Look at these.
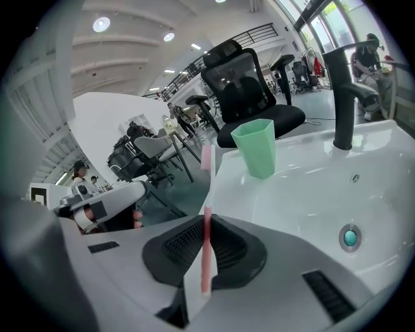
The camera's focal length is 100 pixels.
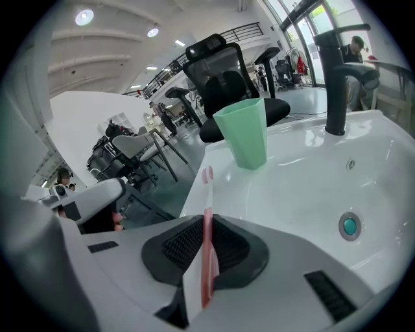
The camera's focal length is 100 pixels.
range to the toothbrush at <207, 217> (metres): 0.098
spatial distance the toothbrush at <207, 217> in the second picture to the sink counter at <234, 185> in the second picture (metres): 0.062
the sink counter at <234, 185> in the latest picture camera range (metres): 0.139
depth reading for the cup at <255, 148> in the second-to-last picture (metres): 0.131
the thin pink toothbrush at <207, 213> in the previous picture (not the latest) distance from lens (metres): 0.101
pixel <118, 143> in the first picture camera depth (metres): 1.477
